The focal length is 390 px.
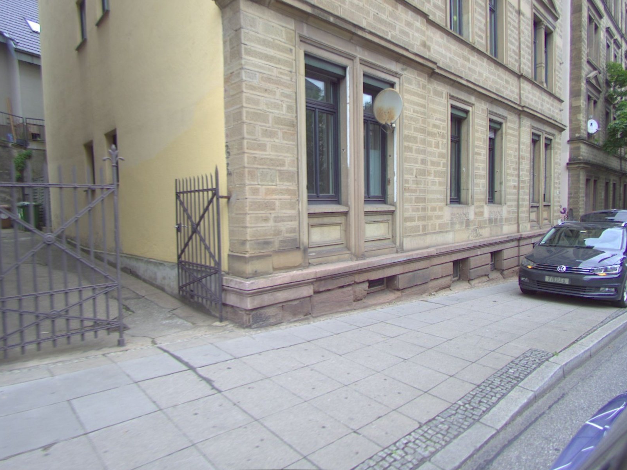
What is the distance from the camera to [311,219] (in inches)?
228

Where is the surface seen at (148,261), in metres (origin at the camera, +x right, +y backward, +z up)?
(-3.09, -7.07, -0.49)

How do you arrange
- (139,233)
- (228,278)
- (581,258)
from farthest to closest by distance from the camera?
(581,258) → (139,233) → (228,278)

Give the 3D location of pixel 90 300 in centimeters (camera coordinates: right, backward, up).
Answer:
(-360, -606, -103)

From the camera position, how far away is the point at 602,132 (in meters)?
19.3

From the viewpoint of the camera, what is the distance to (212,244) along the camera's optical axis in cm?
542

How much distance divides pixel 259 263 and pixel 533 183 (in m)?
11.3

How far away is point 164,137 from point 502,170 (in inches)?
357

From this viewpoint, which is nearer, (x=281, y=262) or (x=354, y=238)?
(x=281, y=262)

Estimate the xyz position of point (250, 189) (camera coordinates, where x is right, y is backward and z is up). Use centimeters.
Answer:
(-80, -485, 55)

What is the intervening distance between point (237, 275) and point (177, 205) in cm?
170

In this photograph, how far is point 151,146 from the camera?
6793 mm

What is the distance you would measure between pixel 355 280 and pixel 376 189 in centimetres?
192

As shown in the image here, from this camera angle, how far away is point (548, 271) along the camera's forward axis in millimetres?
8058

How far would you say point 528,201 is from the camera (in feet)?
40.4

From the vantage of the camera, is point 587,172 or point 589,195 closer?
point 587,172

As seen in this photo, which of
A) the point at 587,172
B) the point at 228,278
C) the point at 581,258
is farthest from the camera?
the point at 587,172

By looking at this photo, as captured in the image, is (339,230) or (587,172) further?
(587,172)

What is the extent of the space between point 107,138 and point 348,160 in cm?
583

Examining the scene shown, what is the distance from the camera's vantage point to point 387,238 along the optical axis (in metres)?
7.20

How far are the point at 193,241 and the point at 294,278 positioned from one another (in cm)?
178

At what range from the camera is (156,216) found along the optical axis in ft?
22.4

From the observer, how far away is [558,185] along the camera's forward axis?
1450cm
